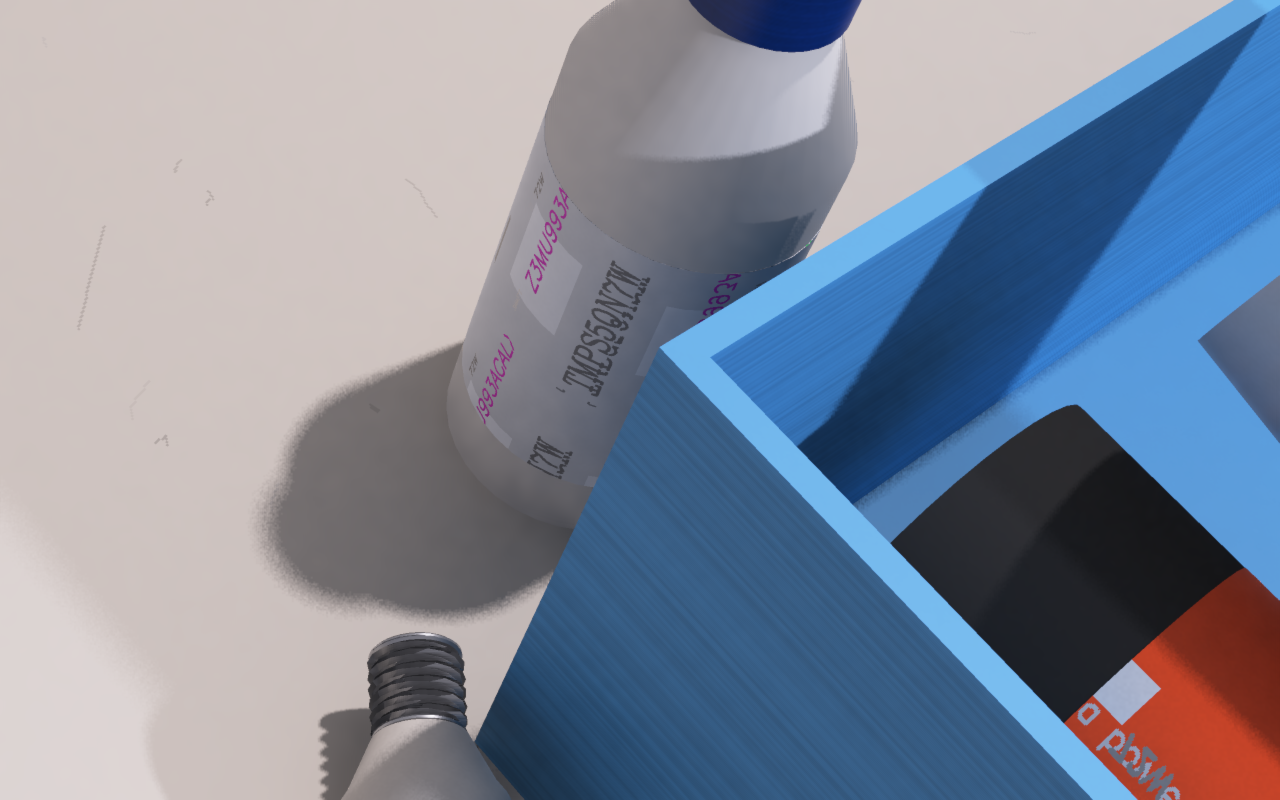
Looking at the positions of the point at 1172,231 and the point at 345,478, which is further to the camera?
the point at 1172,231

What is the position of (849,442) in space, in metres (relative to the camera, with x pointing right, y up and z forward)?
(0.038, -0.008, 0.425)

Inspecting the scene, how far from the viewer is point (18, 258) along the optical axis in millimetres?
451

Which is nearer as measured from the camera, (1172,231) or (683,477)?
(683,477)

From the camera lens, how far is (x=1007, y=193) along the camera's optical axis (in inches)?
14.67

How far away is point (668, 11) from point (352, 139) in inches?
5.52

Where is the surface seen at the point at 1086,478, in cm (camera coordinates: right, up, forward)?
(7.4, -1.3, 38.7)

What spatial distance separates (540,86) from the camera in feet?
1.693

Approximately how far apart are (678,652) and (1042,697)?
6.1cm

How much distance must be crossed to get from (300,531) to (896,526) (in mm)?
120

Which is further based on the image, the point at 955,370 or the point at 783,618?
the point at 955,370

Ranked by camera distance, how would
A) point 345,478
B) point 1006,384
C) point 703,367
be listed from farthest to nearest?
point 1006,384
point 345,478
point 703,367

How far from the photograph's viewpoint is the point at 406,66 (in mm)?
508

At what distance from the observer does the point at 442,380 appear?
462mm

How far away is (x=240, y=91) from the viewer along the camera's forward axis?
49.1cm

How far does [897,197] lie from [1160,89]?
13.7 cm

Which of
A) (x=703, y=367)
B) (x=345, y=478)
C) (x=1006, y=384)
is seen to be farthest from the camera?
(x=1006, y=384)

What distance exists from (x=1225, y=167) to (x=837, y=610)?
199 mm

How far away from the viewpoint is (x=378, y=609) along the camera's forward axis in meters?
0.427

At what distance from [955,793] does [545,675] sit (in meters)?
0.090

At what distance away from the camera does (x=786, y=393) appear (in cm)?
36.9

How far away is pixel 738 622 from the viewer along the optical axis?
0.340 m

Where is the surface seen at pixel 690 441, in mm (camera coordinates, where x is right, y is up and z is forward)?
(7, -6, 329)
